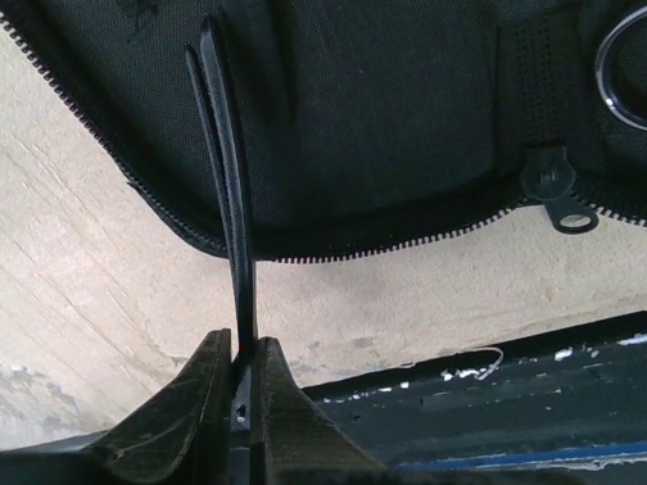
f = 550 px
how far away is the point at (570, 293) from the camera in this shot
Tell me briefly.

Its depth is about 16.6 cm.

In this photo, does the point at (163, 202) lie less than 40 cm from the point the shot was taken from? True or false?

true

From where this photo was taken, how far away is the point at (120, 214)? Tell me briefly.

About 17.7 cm from the camera.

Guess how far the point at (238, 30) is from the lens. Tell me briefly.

The point at (238, 30) sits about 11.1 cm away.

